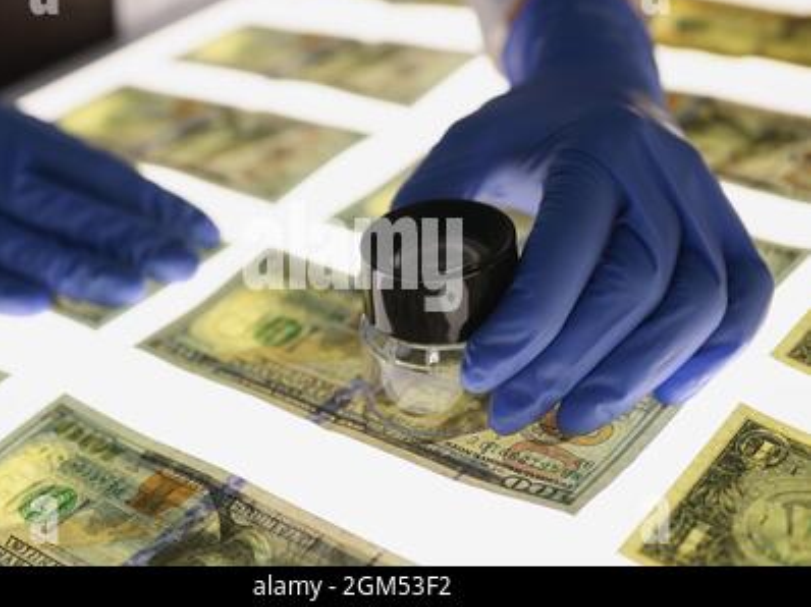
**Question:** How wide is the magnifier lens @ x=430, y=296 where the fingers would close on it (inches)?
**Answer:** 1.4 inches

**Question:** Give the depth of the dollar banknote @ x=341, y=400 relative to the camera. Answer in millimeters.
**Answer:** 549 millimeters

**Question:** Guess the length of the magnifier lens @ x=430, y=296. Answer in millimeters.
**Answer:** 60 millimeters

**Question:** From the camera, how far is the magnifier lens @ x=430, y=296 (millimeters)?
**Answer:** 486 millimeters

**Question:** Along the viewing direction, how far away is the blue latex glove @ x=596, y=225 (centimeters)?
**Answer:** 52.6 centimeters

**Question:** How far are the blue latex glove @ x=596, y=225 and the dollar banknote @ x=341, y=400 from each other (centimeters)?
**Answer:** 9.3 centimeters

